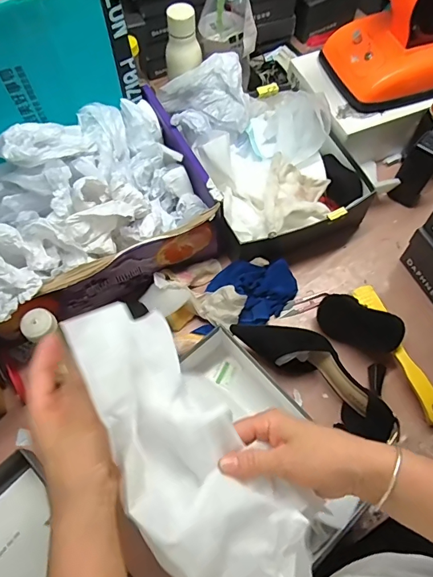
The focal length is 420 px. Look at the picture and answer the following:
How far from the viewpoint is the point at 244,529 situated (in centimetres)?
31.3

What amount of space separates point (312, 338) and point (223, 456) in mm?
305

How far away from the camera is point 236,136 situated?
80.3 cm

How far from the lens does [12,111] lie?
65.3 centimetres

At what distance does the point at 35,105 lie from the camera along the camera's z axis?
2.171 feet

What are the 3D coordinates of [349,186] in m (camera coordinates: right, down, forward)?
(0.233, -0.178, 0.740)

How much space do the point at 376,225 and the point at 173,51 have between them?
488 mm

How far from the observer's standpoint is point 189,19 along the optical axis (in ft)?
2.321

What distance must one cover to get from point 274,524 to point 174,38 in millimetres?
754

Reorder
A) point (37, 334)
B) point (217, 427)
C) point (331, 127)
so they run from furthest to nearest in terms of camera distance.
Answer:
point (331, 127) > point (37, 334) > point (217, 427)

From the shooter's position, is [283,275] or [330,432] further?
[283,275]

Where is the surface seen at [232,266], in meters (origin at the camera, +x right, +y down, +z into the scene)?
(0.026, -0.037, 0.695)

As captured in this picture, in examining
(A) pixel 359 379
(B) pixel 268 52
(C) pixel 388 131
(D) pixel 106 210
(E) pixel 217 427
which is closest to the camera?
(E) pixel 217 427

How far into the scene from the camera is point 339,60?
2.472ft

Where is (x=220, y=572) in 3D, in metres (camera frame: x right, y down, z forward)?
(0.003, 0.210, 0.310)

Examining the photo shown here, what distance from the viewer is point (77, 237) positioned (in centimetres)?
59.2

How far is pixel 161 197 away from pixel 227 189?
0.110m

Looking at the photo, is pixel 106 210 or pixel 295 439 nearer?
pixel 295 439

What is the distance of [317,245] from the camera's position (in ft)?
2.423

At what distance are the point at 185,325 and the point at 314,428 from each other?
0.374m

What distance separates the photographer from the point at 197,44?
0.757 m

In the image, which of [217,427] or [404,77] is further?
[404,77]

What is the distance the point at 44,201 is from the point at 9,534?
437 millimetres
